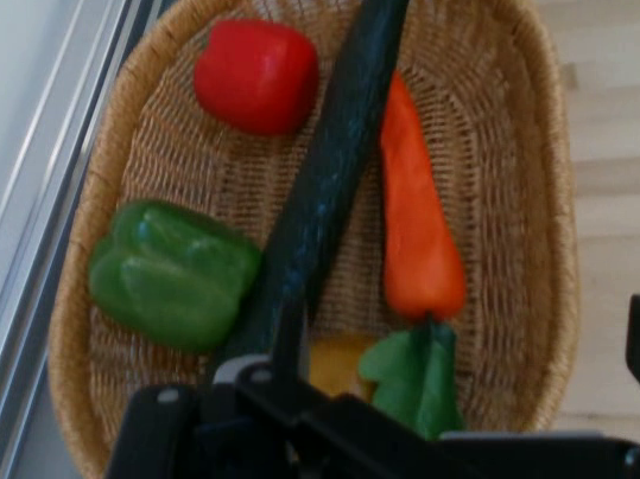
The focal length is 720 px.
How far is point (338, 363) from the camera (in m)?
0.344
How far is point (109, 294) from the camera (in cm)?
36.2
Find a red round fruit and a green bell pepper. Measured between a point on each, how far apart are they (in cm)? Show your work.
Red round fruit: at (257, 75), depth ≈ 41.7 cm
Green bell pepper: at (171, 273), depth ≈ 36.3 cm
Offset in the image plane ≈ 11.6 cm
Depth offset = 41.7 - 36.3 = 5.4 cm
Straight-line distance = sqrt(offset in the image plane^2 + depth offset^2) = sqrt(11.6^2 + 5.4^2) = 12.8 cm
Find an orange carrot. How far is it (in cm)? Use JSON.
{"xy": [417, 224], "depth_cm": 38.3}
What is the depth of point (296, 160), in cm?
46.3
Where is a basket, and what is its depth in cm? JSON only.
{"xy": [553, 159], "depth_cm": 34.2}
